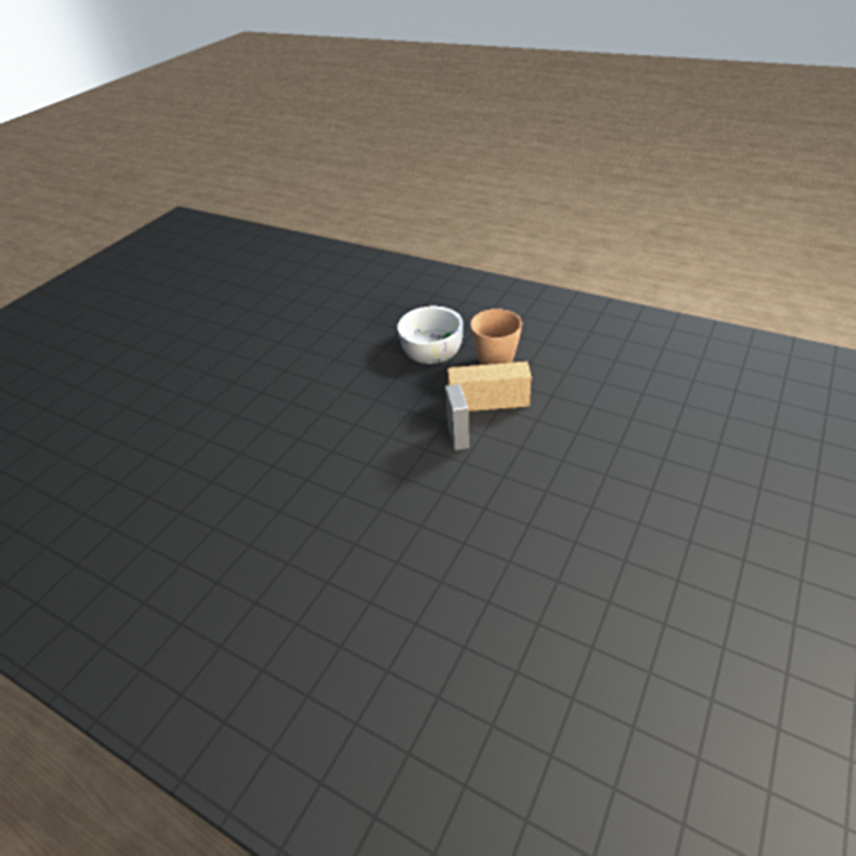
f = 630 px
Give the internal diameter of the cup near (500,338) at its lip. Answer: 2.7 inches
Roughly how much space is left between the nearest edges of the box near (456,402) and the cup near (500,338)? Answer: 4.1 inches
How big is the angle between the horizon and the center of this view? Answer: 44 deg
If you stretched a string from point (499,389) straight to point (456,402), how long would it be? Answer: 3.7 inches
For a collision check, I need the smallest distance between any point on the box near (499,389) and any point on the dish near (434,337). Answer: 3.0 inches
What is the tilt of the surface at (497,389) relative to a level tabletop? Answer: 90 deg
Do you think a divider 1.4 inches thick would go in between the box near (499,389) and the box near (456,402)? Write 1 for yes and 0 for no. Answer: 0
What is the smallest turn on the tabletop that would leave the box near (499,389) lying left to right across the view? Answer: 3 deg
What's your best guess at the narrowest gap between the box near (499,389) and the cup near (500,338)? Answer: 1.4 inches
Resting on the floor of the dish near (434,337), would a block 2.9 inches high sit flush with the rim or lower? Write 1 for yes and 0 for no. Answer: 0
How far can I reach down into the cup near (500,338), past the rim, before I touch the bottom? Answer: 2.7 inches
